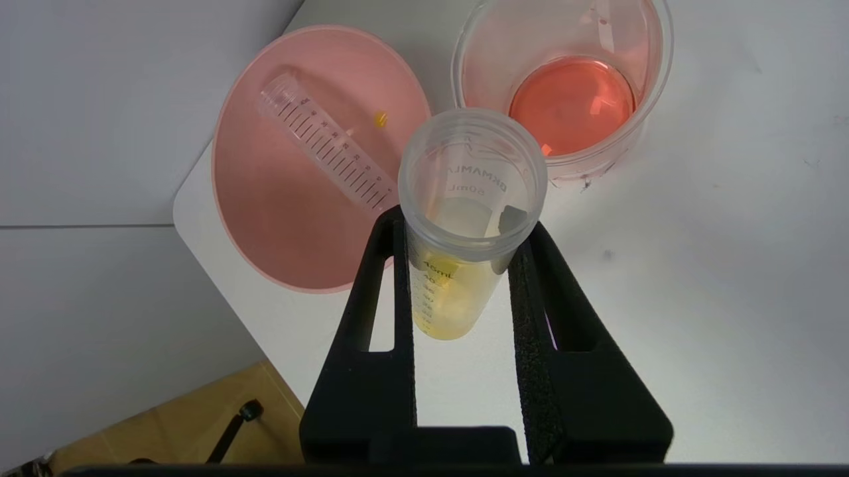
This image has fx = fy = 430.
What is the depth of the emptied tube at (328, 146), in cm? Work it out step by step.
Actual size ~ 2.6 cm
Edge pixels: (313, 161), (344, 132)
Size in the image = sqrt((344 - 313)**2 + (161 - 132)**2) = 42 px
Depth = focal length * actual size / size in the image = 430 * 2.6 / 42 = 26.6 cm
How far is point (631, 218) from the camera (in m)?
0.247
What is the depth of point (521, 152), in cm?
10.1
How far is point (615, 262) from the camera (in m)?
0.252
